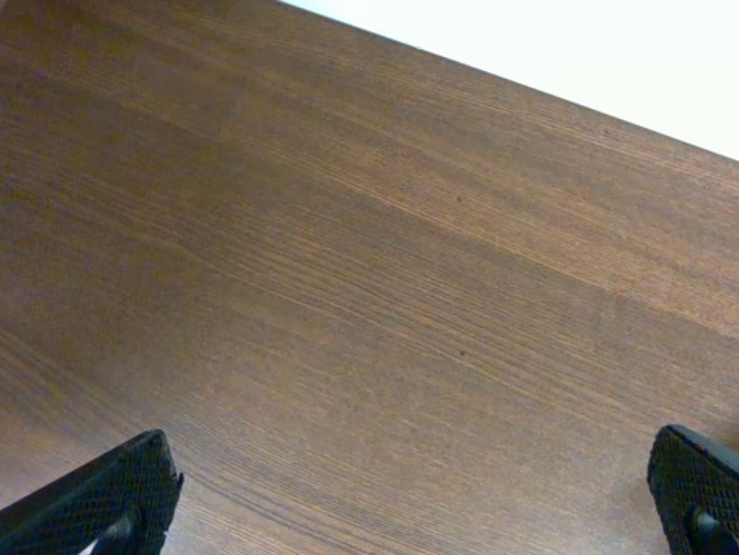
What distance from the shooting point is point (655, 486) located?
0.297 ft

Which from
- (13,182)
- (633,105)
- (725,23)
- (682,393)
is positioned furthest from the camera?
(13,182)

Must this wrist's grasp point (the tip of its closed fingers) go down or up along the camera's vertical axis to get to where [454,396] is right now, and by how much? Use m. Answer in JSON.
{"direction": "down", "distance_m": 0.061}

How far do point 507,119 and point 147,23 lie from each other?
351 millimetres

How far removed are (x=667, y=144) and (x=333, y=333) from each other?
330mm

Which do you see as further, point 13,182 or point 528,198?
point 13,182

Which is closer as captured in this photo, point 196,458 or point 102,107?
point 196,458

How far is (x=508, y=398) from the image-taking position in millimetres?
388

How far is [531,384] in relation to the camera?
0.388 m

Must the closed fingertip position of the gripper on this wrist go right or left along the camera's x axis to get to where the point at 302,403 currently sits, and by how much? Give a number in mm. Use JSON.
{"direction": "left", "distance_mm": 61}

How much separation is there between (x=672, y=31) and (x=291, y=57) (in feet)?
1.033

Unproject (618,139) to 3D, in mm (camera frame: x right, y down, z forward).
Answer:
(217, -120, 416)

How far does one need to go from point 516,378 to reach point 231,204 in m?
0.282

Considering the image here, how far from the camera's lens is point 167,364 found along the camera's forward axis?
428mm

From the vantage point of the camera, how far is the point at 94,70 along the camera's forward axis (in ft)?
1.605

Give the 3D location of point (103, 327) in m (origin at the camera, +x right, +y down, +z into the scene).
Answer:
(-0.221, 0.042, 0.441)

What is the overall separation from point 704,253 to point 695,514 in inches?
15.31

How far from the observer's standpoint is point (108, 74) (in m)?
0.486

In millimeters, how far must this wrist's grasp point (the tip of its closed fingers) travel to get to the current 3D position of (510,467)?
322

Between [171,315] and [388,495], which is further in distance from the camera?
[171,315]

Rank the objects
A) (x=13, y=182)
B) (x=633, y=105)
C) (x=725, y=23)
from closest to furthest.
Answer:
(x=725, y=23) → (x=633, y=105) → (x=13, y=182)

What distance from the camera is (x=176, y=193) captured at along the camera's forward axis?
0.456 metres

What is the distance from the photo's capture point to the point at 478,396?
1.285ft

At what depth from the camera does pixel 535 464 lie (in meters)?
0.377

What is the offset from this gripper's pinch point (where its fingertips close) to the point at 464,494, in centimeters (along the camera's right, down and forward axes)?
(6.5, 13.3, 28.5)

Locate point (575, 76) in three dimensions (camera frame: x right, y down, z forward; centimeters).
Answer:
(16.8, -16.5, 39.4)

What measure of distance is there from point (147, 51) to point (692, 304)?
0.534 metres
